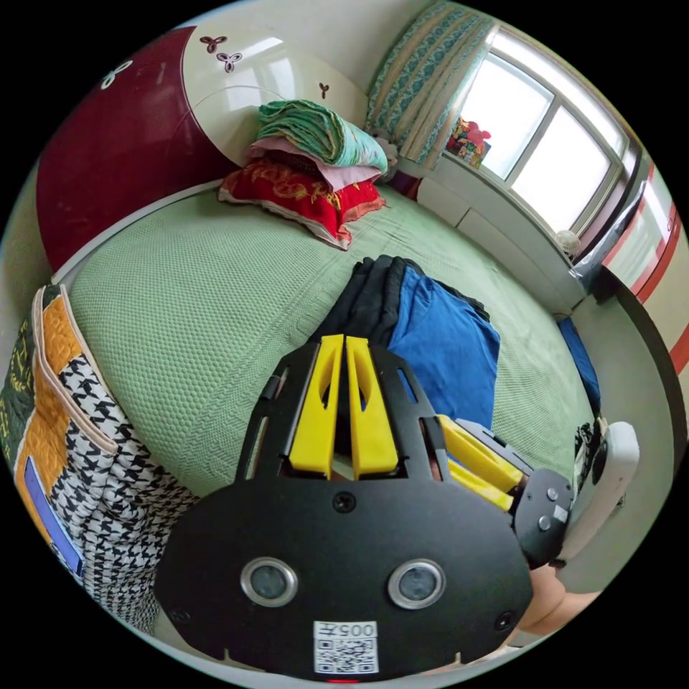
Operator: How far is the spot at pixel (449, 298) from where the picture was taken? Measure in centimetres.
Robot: ~39.5 cm
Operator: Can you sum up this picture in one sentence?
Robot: A black gripper with yellow fingers is held over a bed with clothes on it, in a room with a bright window.
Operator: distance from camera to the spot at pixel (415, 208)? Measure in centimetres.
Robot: ~113.3 cm
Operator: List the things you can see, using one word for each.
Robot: Bed, gripper, clothes, pillow, blanket, headboard, curtain, window
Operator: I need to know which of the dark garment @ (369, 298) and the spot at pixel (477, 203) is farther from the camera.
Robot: The spot at pixel (477, 203)
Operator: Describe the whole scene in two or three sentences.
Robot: A fisheye view shows a bedroom with a green textured cover on the bed and black and blue clothing lying on it. Folded bedding is stacked on a red pillow near a glossy dark red and cream headboard, and a patterned curtain hangs beside a bright window. Black grippers with yellow fingers are in the foreground, and a houndstooth fabric with orange sections is at the left.
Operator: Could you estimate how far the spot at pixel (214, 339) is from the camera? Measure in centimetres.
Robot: ~24.6 cm
